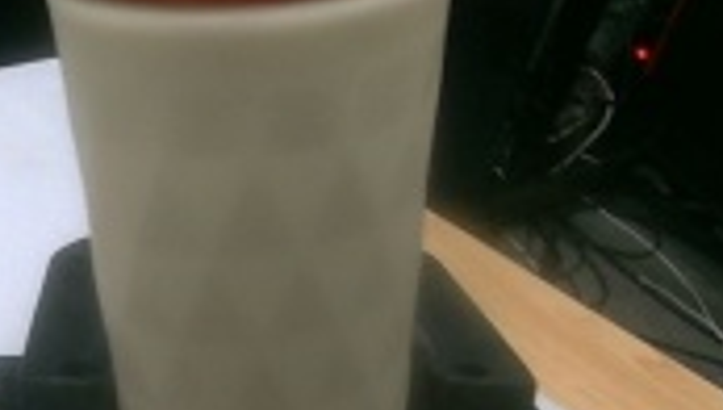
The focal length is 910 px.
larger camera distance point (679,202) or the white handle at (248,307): point (679,202)
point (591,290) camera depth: 69.0 in
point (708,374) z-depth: 63.5 in
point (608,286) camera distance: 70.3 in
